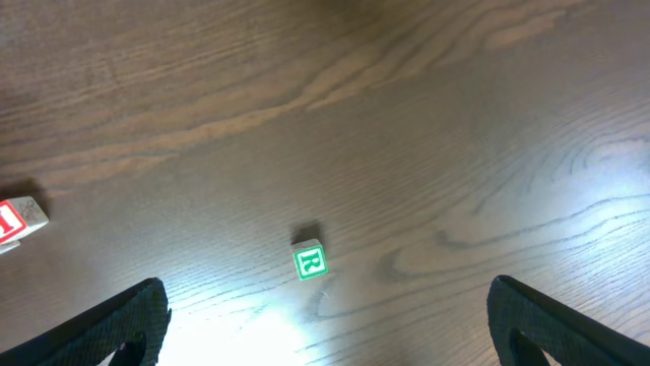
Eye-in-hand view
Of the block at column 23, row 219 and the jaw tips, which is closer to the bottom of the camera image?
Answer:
The jaw tips.
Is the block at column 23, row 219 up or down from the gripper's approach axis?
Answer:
Down.
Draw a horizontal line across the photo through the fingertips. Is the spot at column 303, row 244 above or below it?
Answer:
Above.
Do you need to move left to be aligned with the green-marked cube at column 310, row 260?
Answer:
Yep.
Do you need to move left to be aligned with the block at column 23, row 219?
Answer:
Yep.
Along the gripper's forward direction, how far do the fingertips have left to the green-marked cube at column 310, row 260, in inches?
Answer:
7.7 in.
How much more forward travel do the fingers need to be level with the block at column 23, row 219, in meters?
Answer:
0.173 m.
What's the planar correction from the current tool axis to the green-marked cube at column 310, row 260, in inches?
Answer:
Left 0.5 in and down 5.5 in.
